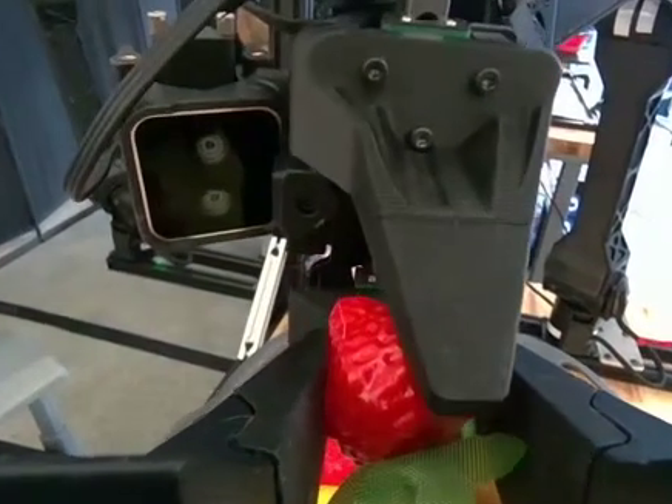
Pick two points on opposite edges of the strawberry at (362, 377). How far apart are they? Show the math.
True size ≈ 2.8 cm
Edge pixels: (328, 326), (411, 452)
Size in the image = √((411 − 328)² + (452 − 326)²) = 151 px
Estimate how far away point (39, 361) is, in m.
0.64
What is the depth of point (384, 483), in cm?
8.6
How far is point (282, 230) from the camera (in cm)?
15.3
